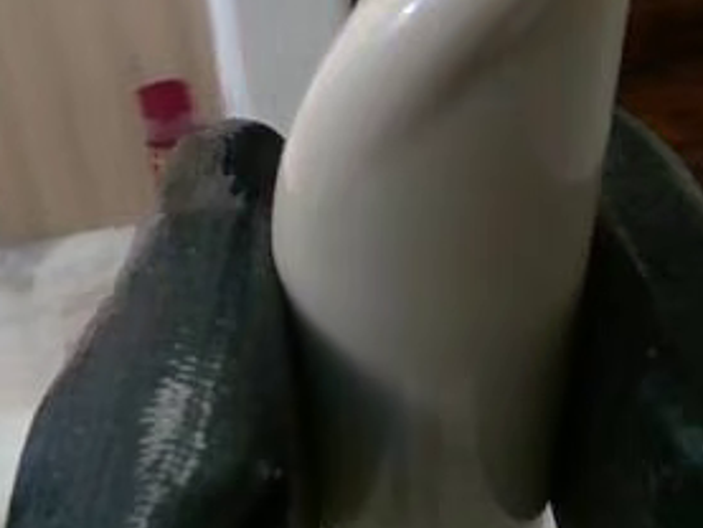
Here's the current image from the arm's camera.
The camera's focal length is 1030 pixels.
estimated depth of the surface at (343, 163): 0.060 meters
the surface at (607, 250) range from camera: 0.070 meters
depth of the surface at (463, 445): 0.073 meters
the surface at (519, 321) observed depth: 0.067 meters
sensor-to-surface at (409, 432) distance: 0.072 meters
